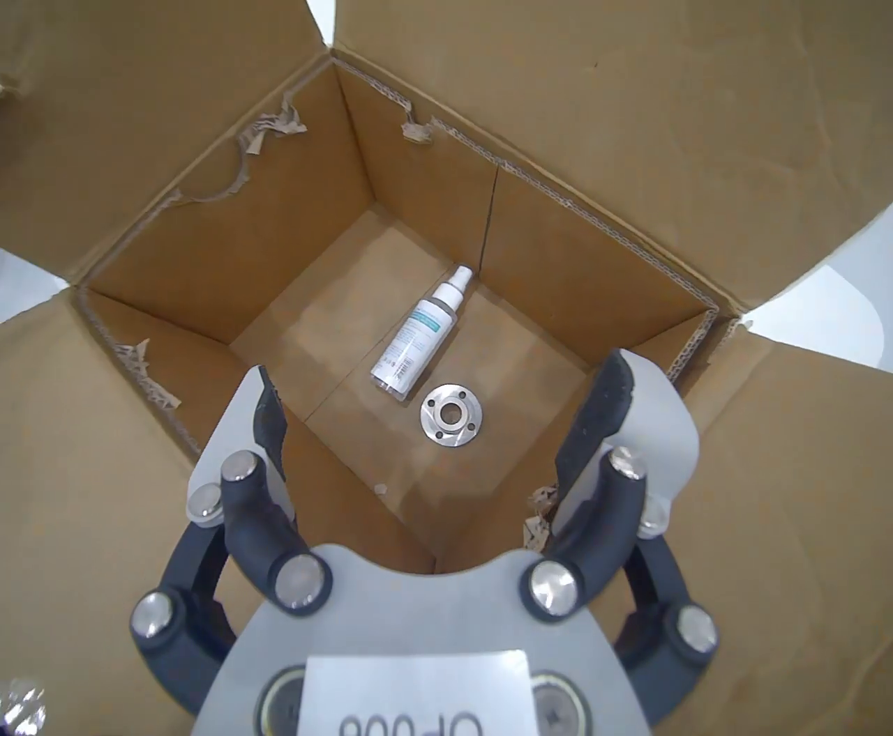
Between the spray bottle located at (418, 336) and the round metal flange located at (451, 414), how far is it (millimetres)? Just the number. 78
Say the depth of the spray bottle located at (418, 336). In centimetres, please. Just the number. 29.1
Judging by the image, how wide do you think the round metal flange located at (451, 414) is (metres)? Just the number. 0.057
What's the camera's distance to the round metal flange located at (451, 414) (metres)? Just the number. 0.310
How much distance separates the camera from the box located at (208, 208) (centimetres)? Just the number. 22.7
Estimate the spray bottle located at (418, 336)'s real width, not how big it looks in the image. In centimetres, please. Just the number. 3.9
